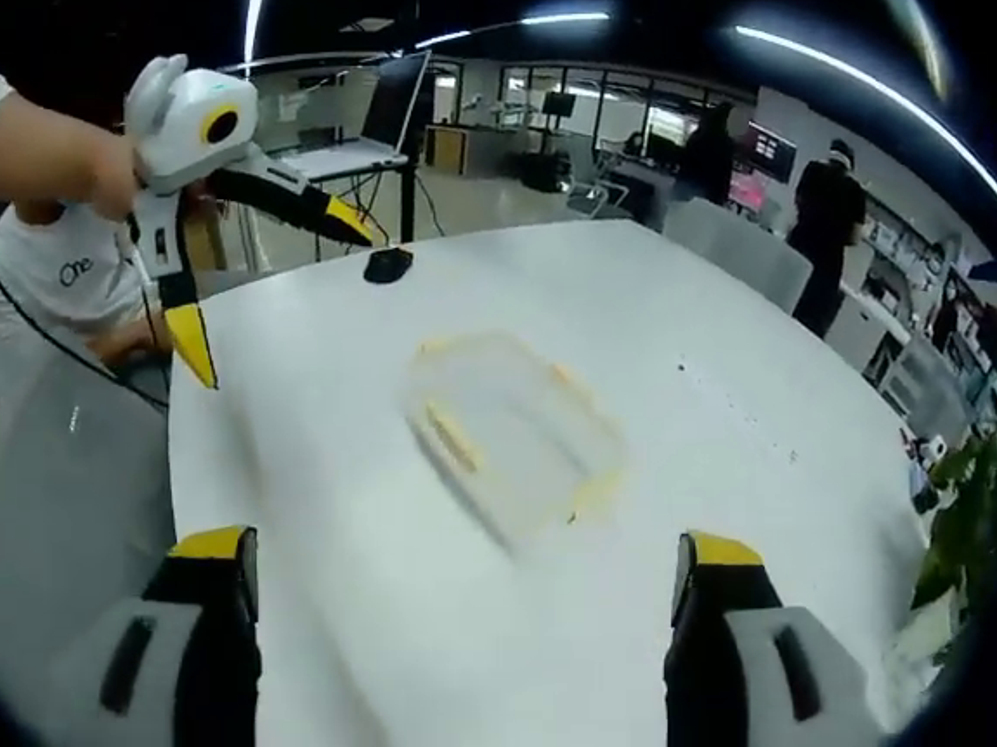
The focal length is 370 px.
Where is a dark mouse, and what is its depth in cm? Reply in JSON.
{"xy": [387, 266], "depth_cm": 54.4}
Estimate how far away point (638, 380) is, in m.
0.412
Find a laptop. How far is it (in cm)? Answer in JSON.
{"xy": [377, 149], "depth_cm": 73.4}
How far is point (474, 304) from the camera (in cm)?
51.4
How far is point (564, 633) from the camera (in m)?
0.192
